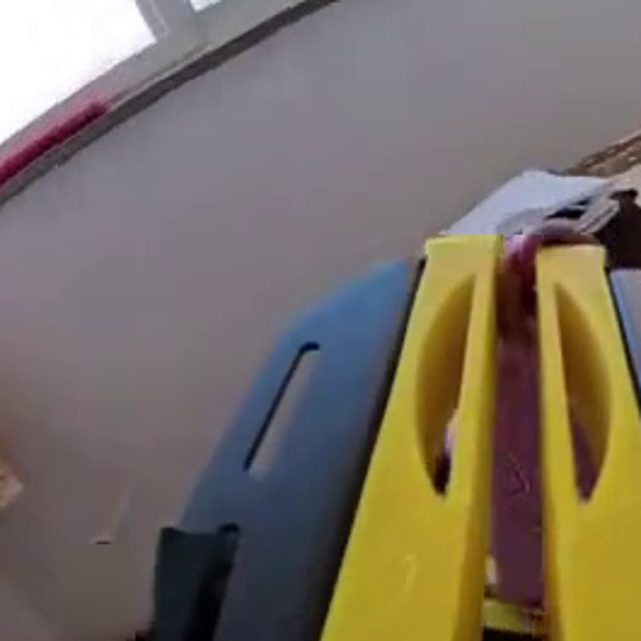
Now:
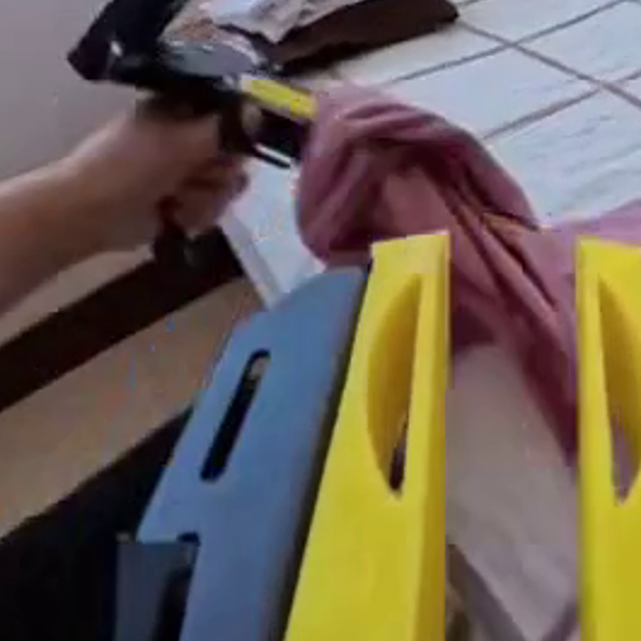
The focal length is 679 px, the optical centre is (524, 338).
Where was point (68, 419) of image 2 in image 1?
hidden
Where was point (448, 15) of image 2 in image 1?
out of view
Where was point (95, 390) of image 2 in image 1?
hidden
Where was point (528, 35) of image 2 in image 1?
out of view
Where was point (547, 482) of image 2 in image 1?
out of view
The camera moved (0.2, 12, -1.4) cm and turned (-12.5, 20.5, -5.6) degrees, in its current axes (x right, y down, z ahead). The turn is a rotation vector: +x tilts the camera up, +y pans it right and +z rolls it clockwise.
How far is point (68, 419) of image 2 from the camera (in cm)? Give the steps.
In image 1: hidden, so can't triangulate
Depth ≈ 128.4 cm
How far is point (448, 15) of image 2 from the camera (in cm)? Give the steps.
In image 1: out of view, so can't triangulate
Depth ≈ 83.1 cm
